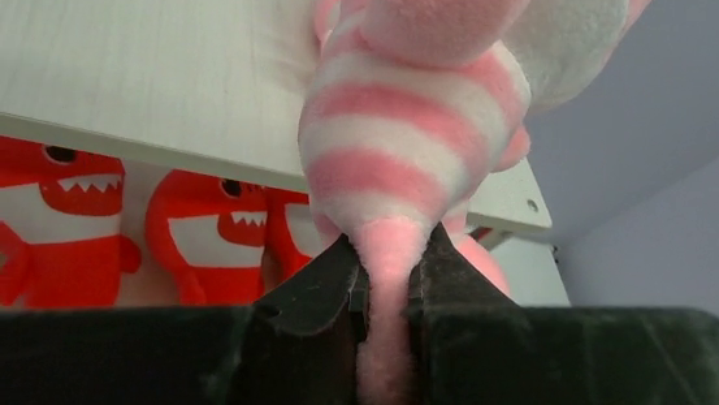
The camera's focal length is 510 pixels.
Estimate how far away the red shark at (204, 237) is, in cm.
44.5
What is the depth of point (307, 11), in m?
0.38
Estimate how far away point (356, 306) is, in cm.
7.9
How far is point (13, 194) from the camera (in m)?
0.37
